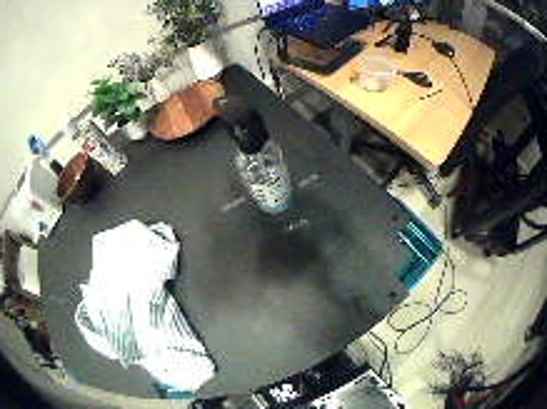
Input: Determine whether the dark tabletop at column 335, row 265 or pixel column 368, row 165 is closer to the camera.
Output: The dark tabletop at column 335, row 265
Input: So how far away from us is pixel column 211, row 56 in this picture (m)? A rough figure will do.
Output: 0.48m
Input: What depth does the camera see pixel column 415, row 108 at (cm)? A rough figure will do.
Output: 39cm
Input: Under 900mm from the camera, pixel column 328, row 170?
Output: Yep
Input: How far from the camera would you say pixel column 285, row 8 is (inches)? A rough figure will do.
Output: 16in
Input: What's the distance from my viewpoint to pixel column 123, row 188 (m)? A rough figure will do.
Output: 0.45m
